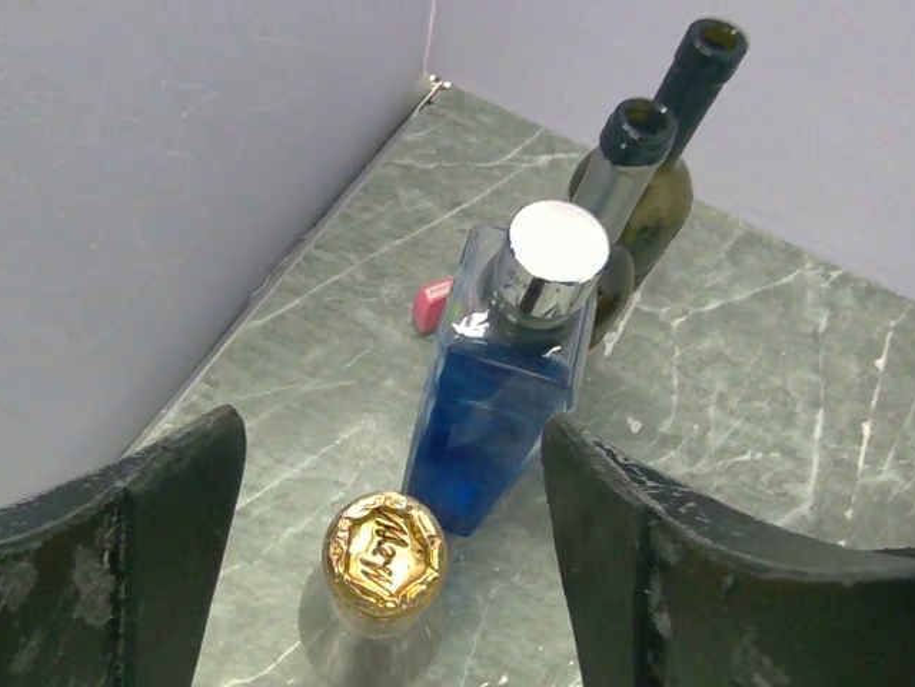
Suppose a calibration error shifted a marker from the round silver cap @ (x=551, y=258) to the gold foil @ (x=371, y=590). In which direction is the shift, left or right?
left

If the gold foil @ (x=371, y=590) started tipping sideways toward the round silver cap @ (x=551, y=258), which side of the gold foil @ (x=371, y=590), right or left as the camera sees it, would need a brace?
right

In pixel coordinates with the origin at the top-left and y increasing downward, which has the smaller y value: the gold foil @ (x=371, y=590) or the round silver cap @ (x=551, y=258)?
the round silver cap

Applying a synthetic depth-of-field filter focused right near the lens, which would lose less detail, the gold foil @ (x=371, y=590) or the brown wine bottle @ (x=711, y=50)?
the gold foil

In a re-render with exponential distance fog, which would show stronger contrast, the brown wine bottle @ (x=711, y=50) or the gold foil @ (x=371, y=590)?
the gold foil

